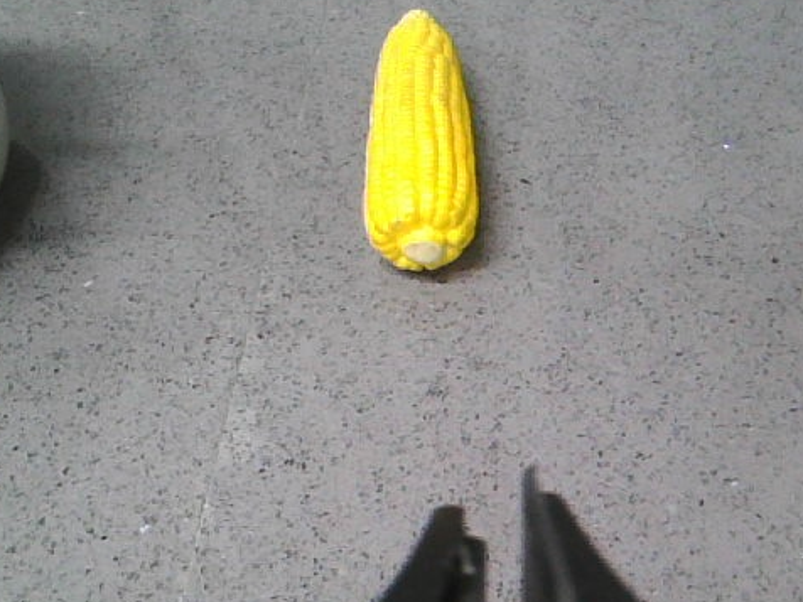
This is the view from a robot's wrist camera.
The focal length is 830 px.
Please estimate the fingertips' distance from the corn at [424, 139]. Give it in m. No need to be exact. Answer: 0.29 m from the fingertips.
